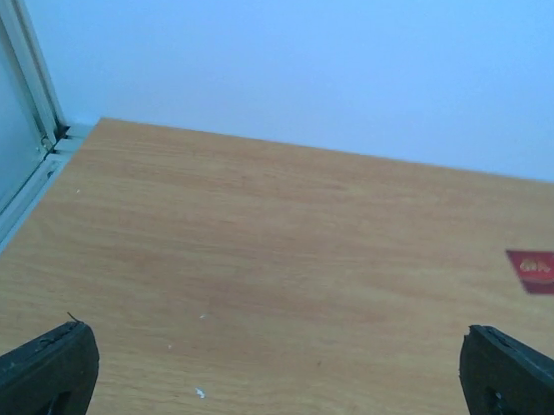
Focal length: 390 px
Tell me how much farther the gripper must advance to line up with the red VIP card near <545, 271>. 0.255 meters
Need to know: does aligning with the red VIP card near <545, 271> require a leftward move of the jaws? No
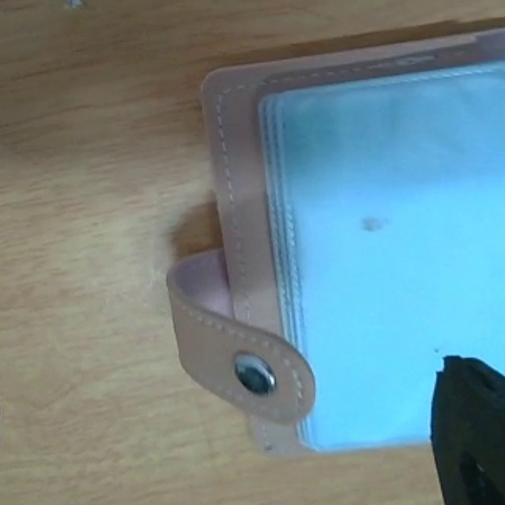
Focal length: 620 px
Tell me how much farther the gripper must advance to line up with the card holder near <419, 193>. 0.054 meters
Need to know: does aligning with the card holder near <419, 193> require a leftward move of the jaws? No
